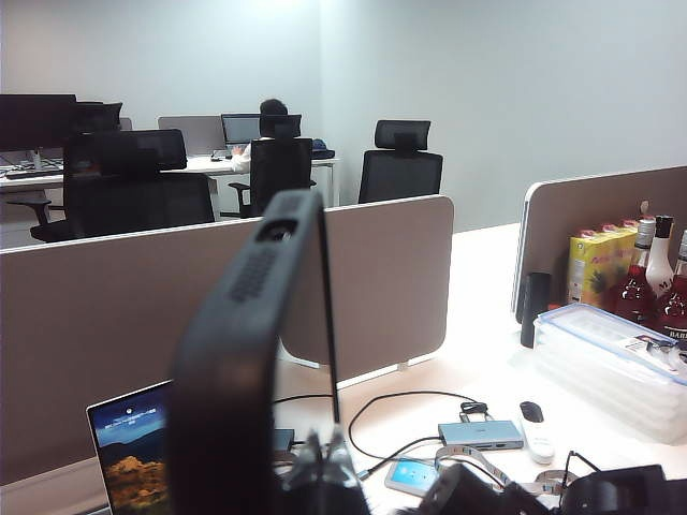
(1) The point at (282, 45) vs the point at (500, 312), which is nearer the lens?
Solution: the point at (500, 312)
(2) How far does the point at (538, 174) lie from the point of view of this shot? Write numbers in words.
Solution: two hundred eighty-four centimetres
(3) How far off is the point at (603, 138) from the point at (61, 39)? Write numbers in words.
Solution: three hundred ninety-six centimetres
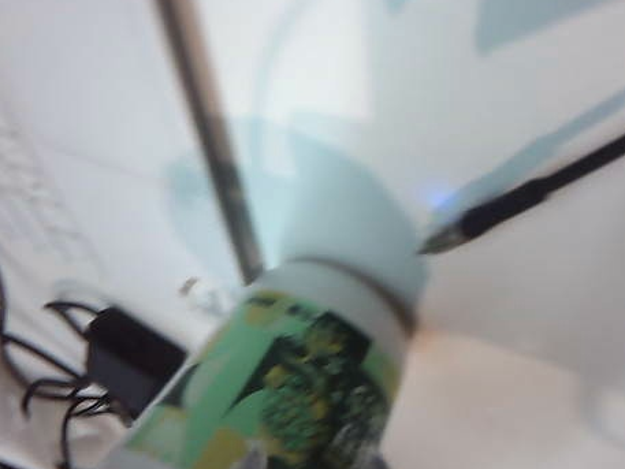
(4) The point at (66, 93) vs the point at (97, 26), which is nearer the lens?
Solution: the point at (97, 26)
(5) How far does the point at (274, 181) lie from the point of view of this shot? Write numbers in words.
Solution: twenty centimetres
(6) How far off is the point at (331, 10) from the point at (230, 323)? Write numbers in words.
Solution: eleven centimetres
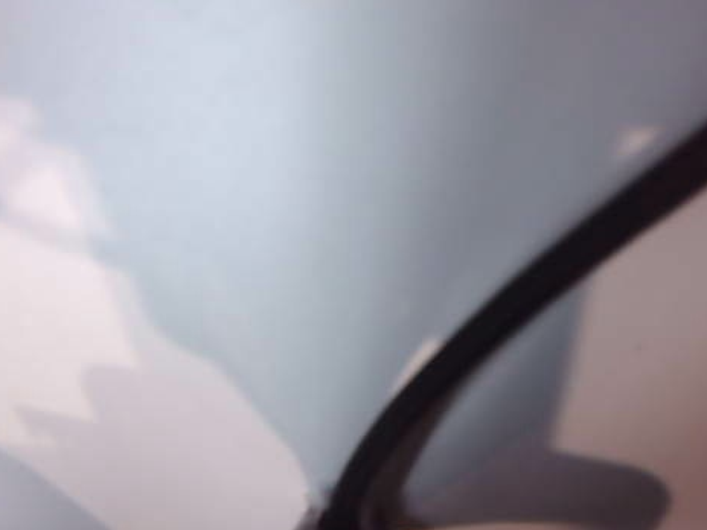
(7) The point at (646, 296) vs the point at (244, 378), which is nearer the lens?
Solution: the point at (646, 296)
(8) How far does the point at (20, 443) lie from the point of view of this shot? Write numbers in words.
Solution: thirteen centimetres
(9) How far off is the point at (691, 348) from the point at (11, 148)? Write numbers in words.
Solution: seven centimetres
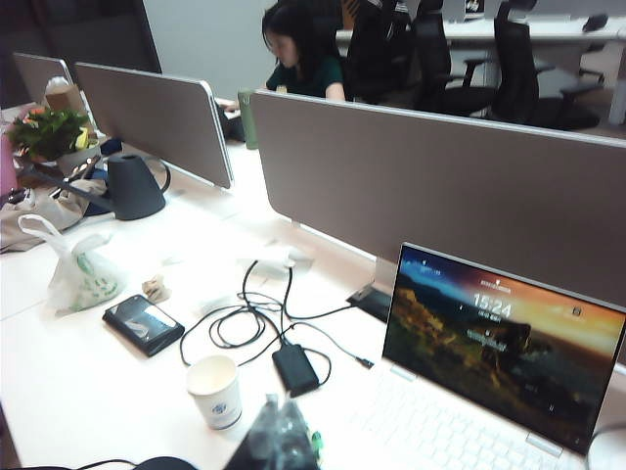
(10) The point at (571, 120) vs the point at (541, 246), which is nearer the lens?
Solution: the point at (541, 246)
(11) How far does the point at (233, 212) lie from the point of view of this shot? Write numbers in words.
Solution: one hundred thirty centimetres
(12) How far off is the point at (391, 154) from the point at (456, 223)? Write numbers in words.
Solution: seventeen centimetres
